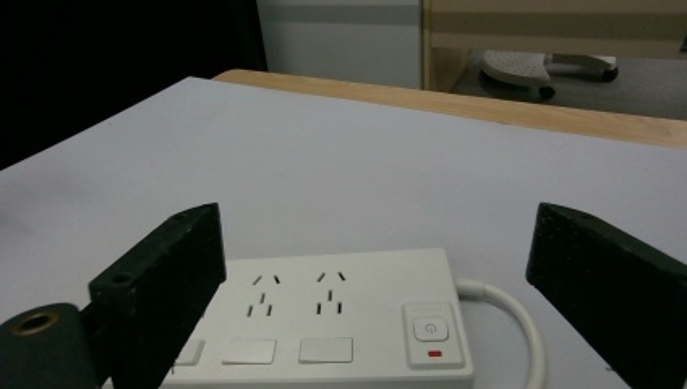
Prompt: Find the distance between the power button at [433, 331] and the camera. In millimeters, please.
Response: 189 millimeters

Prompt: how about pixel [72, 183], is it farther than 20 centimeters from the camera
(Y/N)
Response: Y

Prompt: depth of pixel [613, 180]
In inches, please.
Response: 11.6 inches

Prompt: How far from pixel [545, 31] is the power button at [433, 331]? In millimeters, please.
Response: 1329 millimeters

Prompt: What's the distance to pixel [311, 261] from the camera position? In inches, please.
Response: 9.5 inches

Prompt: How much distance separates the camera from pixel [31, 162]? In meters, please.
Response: 0.466 meters

